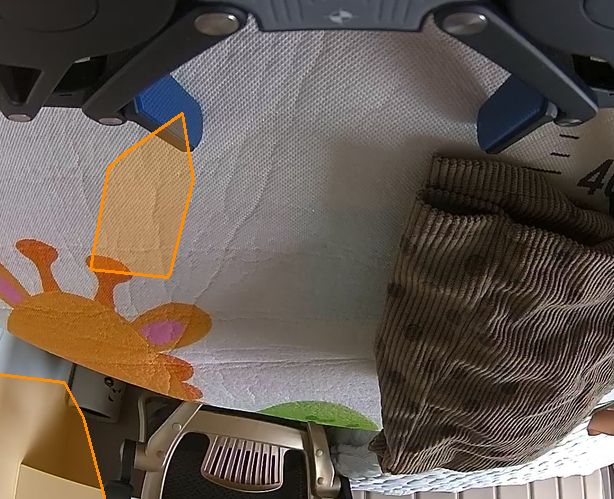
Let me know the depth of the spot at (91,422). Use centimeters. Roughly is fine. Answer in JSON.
{"answer_cm": 149}
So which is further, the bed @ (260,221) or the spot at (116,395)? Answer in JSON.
{"answer": "spot at (116,395)"}
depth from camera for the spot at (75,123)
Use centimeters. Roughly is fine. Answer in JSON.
{"answer_cm": 15}
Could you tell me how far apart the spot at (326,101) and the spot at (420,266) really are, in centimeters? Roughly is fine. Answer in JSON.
{"answer_cm": 7}
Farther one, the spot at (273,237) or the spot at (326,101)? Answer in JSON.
{"answer": "spot at (273,237)"}
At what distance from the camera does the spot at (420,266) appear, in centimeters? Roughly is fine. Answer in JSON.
{"answer_cm": 15}
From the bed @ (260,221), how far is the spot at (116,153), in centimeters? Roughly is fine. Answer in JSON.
{"answer_cm": 7}
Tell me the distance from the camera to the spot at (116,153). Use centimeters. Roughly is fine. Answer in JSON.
{"answer_cm": 16}
